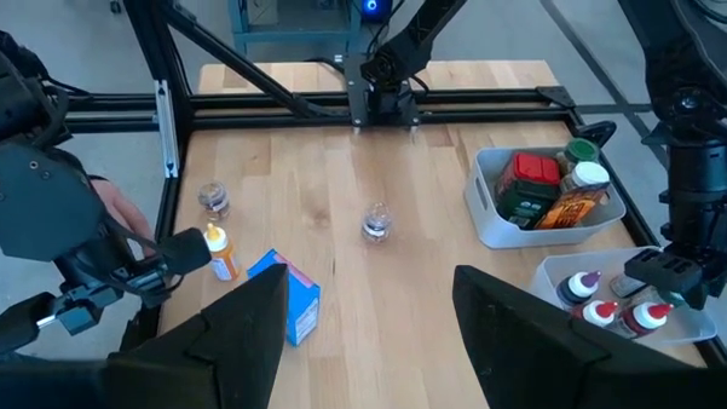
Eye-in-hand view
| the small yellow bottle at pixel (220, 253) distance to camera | 488 mm. |
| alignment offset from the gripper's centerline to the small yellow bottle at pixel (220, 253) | Left 157 mm, down 161 mm. |
